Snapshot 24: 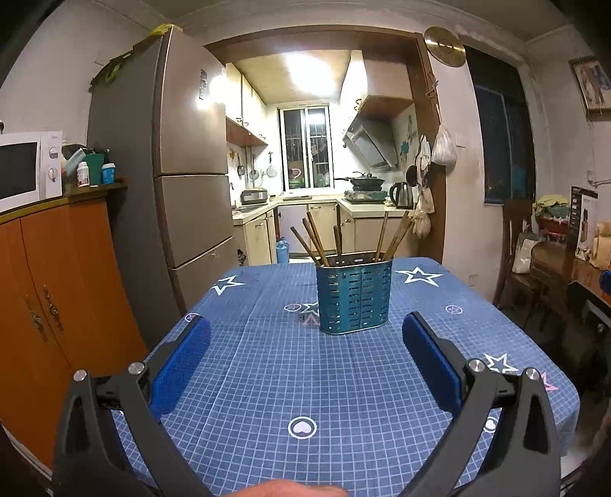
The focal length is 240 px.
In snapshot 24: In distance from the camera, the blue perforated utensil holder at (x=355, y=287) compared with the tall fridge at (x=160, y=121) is closer.
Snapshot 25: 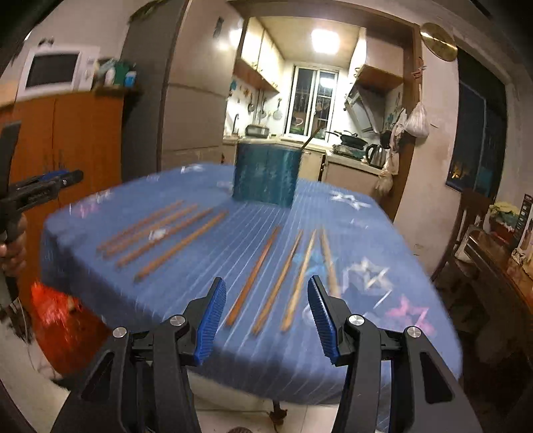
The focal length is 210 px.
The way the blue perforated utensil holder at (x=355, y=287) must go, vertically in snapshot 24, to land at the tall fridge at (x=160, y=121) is up.
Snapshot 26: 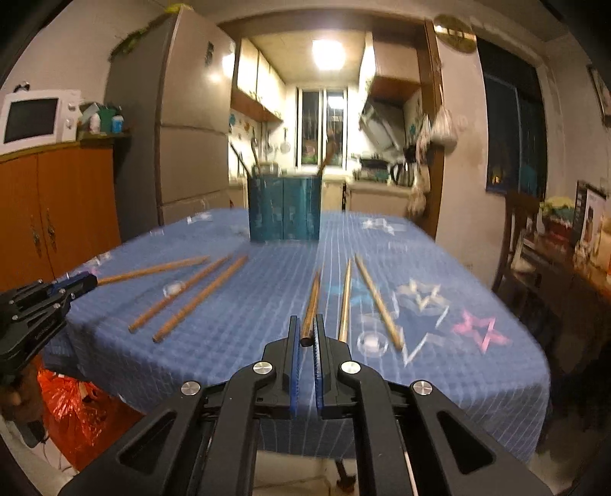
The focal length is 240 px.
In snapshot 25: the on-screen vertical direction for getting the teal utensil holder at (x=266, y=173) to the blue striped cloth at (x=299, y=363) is down
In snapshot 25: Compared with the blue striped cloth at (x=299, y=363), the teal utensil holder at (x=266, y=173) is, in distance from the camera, farther.
